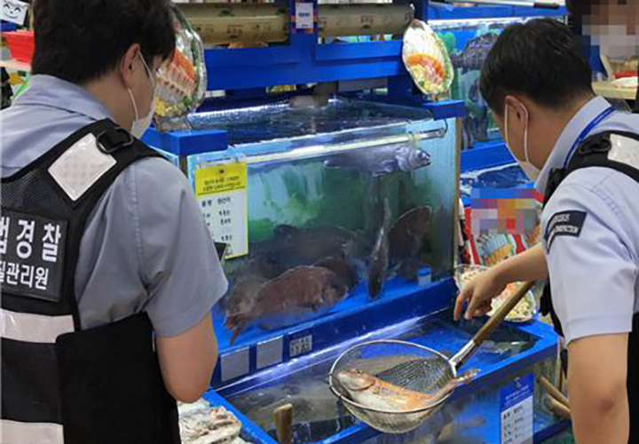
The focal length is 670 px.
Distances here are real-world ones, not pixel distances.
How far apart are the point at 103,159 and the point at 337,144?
1.23 metres

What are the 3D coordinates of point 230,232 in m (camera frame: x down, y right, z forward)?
(0.03, -0.27, 2.00)

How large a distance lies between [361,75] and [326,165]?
40 cm

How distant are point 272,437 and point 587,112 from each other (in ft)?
3.87

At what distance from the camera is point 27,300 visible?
109cm

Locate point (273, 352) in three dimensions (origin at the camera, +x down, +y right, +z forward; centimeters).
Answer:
(42, -15, 216)

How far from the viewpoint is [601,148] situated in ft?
4.31

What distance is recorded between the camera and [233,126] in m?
2.31

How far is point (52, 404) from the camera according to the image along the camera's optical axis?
1.14m

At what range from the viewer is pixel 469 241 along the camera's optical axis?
9.48ft

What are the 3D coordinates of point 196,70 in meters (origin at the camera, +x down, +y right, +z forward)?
(-0.41, -0.34, 1.83)

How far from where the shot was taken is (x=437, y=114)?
2.51 metres

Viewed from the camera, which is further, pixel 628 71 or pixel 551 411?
pixel 628 71

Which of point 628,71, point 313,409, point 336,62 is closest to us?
point 313,409

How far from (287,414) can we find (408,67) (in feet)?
4.69

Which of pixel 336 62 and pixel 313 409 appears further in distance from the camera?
pixel 336 62

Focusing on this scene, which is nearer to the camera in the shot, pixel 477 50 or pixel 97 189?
pixel 97 189

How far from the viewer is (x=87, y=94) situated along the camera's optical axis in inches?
44.6

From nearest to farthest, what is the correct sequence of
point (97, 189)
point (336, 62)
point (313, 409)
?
1. point (97, 189)
2. point (313, 409)
3. point (336, 62)

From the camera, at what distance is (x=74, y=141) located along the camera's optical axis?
42.8 inches

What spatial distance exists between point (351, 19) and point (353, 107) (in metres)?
0.47

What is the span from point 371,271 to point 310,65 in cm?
76

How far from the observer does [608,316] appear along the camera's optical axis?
122 cm
